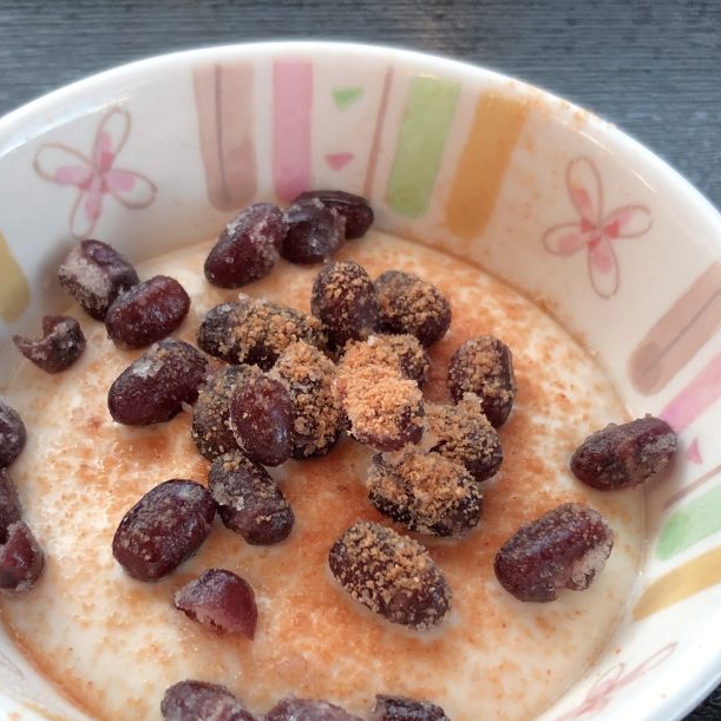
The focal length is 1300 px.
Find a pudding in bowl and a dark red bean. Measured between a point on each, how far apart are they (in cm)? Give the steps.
Pudding in bowl: at (326, 497), depth ≈ 14.9 cm
Dark red bean: at (256, 332), depth ≈ 15.3 cm
Offset across the image ≈ 2.1 cm
Depth offset = 15.3 − 14.9 = 0.4 cm
Straight-line distance = √(offset across the image² + depth offset²) = √(2.1² + 0.4²) = 2.1 cm
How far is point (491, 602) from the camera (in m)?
0.143
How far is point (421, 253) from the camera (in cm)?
17.9
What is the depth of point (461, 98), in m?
0.168
